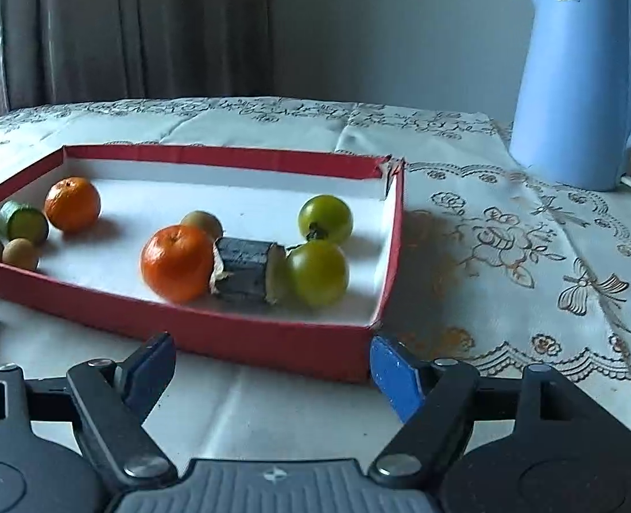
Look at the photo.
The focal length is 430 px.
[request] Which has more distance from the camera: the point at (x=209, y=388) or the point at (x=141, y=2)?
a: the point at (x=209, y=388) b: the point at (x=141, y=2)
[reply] b
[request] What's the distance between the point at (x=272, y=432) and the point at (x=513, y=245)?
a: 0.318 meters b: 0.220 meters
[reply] b
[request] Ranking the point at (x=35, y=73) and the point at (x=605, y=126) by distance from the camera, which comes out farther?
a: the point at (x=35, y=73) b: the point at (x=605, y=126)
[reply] a
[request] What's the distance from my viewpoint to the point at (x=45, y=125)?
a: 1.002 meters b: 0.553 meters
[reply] b
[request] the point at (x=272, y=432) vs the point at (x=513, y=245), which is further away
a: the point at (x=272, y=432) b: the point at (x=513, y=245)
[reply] b
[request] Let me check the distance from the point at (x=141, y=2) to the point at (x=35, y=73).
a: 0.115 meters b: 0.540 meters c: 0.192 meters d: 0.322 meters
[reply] d
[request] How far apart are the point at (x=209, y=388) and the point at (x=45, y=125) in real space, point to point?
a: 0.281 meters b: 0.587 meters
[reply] b
